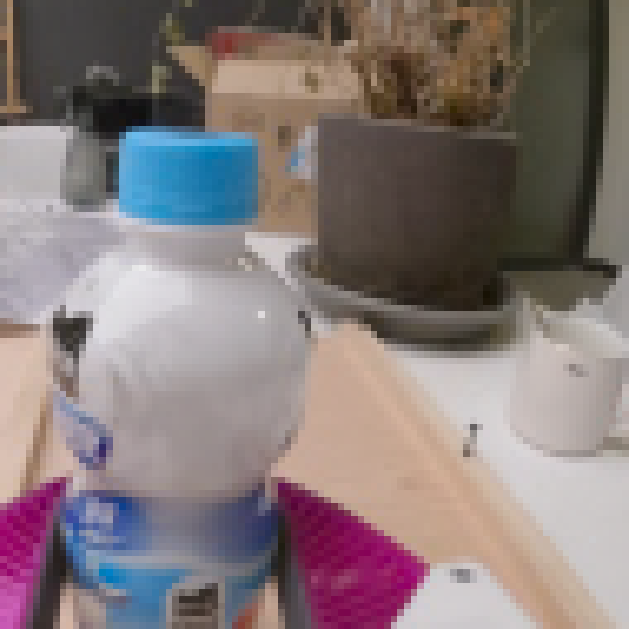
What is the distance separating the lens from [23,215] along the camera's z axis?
0.831m

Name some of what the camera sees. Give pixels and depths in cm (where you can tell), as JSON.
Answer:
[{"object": "water bottle", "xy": [175, 427]}, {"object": "white cup", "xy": [572, 380], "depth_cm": 37.9}, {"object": "light blue cap", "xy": [188, 182], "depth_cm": 9.9}, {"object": "dark pot", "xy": [420, 201], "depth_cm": 52.9}]

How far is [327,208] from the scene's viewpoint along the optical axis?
58.7cm

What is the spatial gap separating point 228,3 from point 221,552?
8.700 feet

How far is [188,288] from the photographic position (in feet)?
0.340

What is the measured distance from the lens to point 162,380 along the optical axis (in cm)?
9.8

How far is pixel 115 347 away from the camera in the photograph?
9.7 centimetres

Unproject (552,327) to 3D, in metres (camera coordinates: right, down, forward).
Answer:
(0.198, 0.014, 0.445)

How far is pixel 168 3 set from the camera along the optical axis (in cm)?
225.9

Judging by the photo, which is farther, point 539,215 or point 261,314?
point 539,215

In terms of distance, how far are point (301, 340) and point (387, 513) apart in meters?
0.240

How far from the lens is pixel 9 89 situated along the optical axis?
6.795 ft

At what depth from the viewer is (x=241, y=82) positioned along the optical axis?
826 millimetres

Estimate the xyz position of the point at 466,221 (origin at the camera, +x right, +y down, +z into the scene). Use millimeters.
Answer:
(150, -85, 540)

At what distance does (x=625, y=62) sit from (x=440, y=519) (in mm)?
4264

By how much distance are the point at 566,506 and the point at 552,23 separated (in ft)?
12.567

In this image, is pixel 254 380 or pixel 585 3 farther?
pixel 585 3

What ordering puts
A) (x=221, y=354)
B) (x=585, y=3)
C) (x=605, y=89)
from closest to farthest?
(x=221, y=354), (x=585, y=3), (x=605, y=89)
